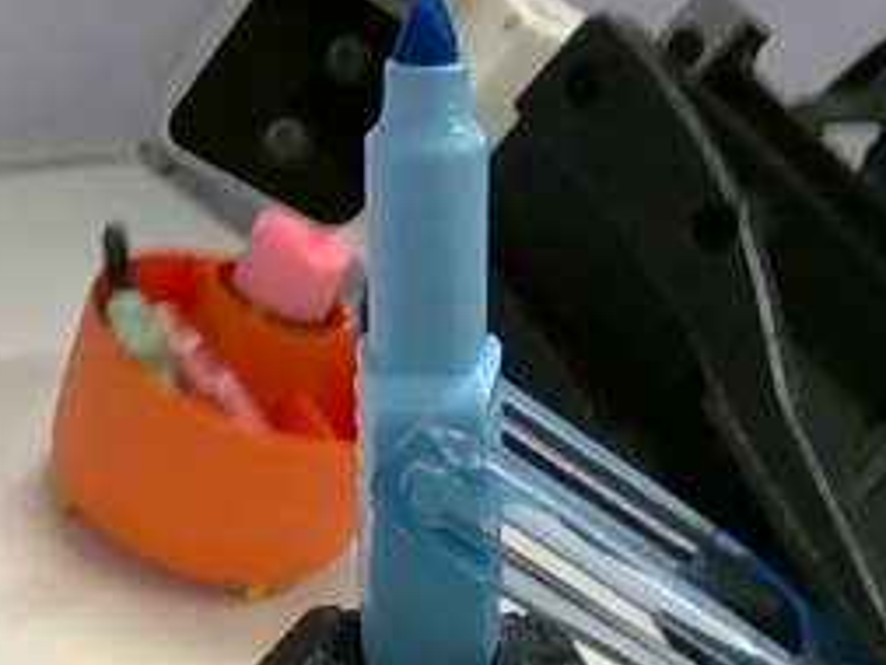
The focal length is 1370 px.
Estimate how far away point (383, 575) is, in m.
0.129
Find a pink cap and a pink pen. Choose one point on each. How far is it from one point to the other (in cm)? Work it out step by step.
Pink cap: pixel (292, 264), depth ≈ 54.8 cm
Pink pen: pixel (201, 369), depth ≈ 54.3 cm
Gap across the image ≈ 5.5 cm
Depth gap = 54.8 - 54.3 = 0.5 cm
Straight-line distance = √(gap across the image² + depth gap²) = √(5.5² + 0.5²) = 5.5 cm
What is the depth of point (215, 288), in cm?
55.4
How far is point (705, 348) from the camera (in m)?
0.183
